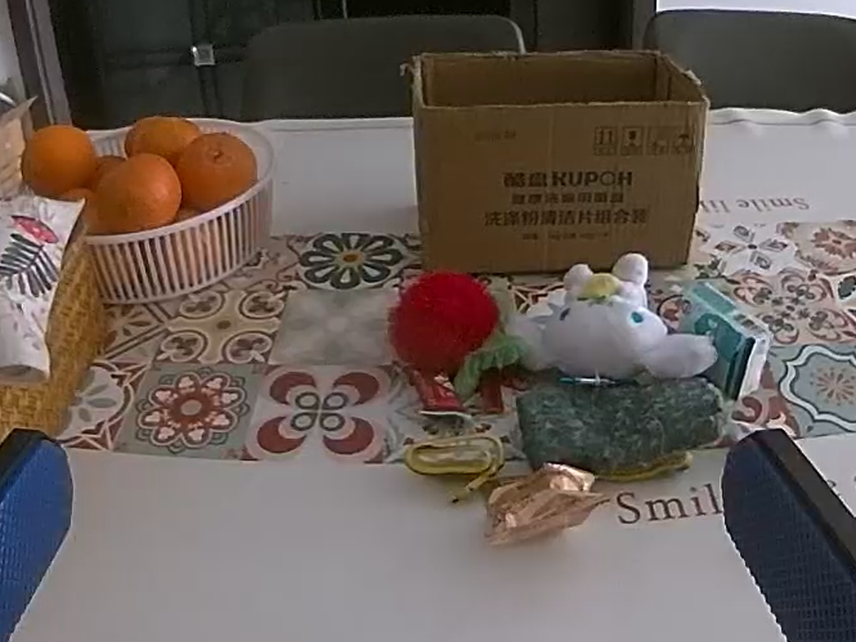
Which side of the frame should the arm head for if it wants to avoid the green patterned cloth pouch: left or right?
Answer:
Left
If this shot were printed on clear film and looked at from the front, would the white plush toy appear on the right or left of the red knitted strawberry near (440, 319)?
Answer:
Right
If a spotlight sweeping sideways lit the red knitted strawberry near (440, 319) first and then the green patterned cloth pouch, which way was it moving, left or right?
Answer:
Right
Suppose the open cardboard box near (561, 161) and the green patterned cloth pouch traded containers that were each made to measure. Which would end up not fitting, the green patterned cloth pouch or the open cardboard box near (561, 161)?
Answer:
The open cardboard box
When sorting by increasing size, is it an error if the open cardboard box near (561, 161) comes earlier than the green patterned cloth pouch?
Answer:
Yes
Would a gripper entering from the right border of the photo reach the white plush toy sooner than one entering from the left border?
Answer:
Yes
